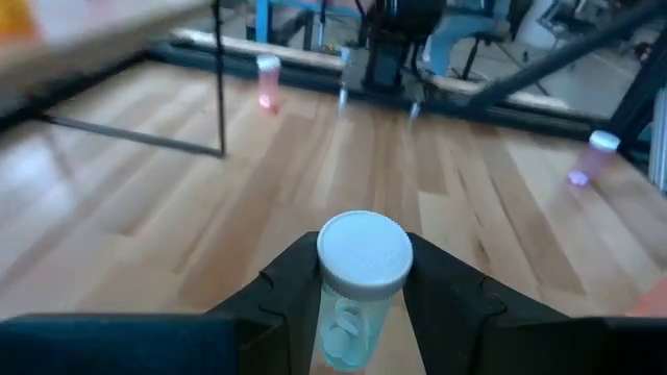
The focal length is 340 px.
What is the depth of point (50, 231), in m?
0.245
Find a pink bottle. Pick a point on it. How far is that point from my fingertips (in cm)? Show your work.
Where the fingertips would meet: at (366, 249), depth ~ 11.0 cm
Pink bottle: at (602, 141), depth ~ 36.9 cm
Forward = object depth - fingertip depth = 36.9 - 11.0 = 25.9 cm
Right of the fingertips ~ 28.6 cm
Down from the fingertips ~ -7.3 cm
Straight-line distance = sqrt(forward**2 + right**2 + down**2) = sqrt(25.9**2 + 28.6**2 + (-7.3)**2) = 39.3 cm
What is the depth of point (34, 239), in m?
0.238
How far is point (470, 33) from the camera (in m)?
0.431
